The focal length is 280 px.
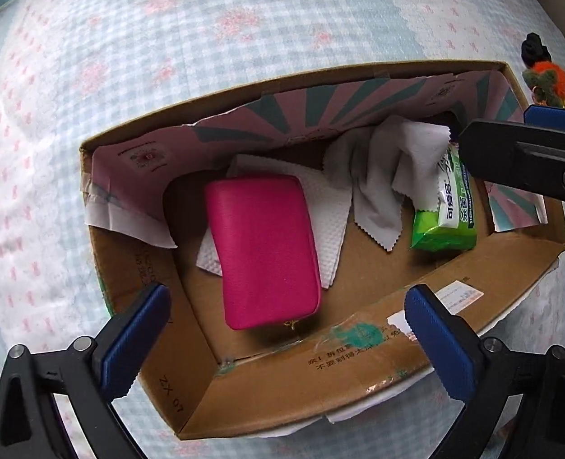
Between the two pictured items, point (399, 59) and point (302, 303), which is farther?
point (399, 59)

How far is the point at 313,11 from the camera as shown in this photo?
0.228 metres

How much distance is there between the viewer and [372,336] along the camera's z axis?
6.53 inches

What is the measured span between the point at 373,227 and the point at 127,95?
0.848ft

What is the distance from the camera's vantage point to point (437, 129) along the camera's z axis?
0.166 m

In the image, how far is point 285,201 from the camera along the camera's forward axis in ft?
0.586

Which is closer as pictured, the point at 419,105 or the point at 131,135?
the point at 131,135

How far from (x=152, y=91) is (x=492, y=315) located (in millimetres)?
323

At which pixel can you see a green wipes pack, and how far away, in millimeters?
[446, 210], 182 millimeters

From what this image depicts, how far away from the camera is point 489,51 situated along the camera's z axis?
243mm

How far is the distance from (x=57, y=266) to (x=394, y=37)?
427 millimetres

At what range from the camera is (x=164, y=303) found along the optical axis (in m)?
0.108

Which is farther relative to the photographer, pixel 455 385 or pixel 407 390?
pixel 407 390

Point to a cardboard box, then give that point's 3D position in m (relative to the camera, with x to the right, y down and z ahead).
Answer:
[312, 386], at (0.016, 0.089, 0.139)

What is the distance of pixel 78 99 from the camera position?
211mm

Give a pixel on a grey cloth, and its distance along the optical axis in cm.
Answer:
[372, 182], 20.7 cm

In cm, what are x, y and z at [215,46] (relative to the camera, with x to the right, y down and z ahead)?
(-6.7, -17.5, 22.1)

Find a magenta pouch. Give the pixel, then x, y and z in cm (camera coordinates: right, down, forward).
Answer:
(264, 248), at (-1.1, 1.2, 17.1)

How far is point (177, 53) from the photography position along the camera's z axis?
0.219 metres

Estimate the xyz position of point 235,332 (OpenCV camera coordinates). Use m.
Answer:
(-0.038, 0.083, 0.210)

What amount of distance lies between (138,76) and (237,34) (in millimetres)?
107
